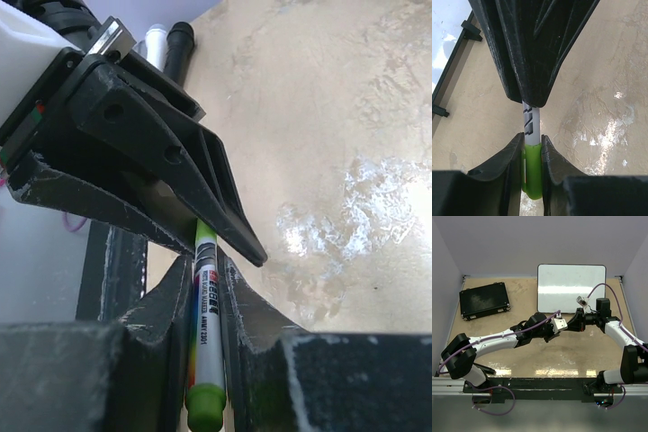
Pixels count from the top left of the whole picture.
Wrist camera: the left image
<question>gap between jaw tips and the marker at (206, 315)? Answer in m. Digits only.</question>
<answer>0.043</answer>
